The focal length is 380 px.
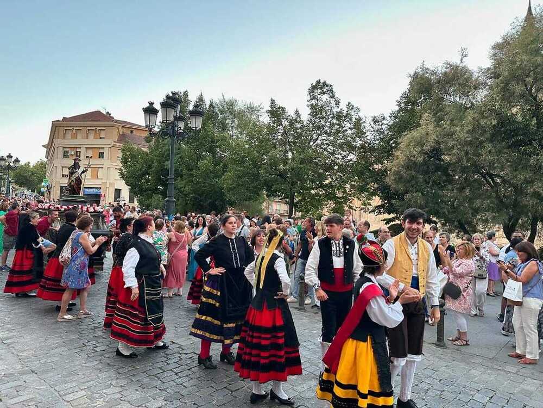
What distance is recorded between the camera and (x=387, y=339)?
409cm

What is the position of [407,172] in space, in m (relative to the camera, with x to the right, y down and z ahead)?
(7.86, -1.80, 21.89)

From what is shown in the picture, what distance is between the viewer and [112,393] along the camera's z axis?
4266mm

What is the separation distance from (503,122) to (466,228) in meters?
6.69

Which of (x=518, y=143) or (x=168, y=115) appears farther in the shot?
(x=518, y=143)

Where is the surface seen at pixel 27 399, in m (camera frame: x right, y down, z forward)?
(-2.62, 2.09, 4.07)

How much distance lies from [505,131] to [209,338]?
18009mm

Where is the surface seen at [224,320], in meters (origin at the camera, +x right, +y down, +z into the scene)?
(-0.60, 1.49, 4.84)

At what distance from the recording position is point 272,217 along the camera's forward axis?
1131cm

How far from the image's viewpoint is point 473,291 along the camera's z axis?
894cm

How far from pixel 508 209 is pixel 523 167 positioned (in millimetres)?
2742

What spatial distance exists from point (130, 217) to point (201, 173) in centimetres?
2368

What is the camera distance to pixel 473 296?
354 inches

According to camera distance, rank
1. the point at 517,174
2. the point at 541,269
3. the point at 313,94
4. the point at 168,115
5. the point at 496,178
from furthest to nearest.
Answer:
the point at 313,94 > the point at 496,178 > the point at 517,174 > the point at 168,115 > the point at 541,269

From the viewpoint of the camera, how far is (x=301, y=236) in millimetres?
9164

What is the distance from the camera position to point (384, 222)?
101ft

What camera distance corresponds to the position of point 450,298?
22.7ft

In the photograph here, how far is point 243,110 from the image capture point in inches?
1556

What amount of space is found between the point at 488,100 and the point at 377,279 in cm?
1859

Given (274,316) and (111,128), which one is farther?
(111,128)

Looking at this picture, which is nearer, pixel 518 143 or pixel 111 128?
pixel 518 143

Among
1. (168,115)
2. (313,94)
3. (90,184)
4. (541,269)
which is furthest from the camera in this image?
(90,184)

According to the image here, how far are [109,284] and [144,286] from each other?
1579 mm
